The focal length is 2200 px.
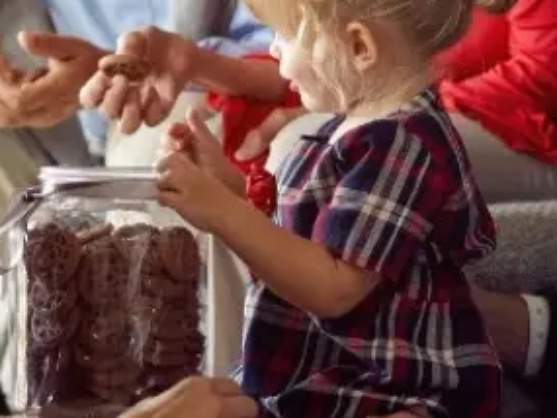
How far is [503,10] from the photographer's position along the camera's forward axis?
1.92 metres

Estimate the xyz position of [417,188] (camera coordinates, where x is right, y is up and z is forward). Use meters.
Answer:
(0.11, 0.02, 1.74)

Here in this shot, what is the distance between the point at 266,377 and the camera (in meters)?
1.79

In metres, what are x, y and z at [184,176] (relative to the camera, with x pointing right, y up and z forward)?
(-0.07, 0.02, 1.63)

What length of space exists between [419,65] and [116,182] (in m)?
0.28

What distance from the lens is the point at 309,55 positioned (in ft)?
5.95

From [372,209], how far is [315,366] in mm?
145

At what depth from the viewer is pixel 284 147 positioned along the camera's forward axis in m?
2.26

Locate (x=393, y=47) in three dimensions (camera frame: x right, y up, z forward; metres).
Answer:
(0.09, 0.13, 1.80)

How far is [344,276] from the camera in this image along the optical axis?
5.62ft

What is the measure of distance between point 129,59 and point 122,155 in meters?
0.61

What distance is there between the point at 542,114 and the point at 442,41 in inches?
22.3

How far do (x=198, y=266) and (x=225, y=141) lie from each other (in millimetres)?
481

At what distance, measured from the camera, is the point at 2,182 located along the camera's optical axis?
2.81m

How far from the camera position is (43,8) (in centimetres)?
297

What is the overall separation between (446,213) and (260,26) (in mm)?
1018

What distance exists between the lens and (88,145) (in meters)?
2.93

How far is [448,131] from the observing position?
1.81 m
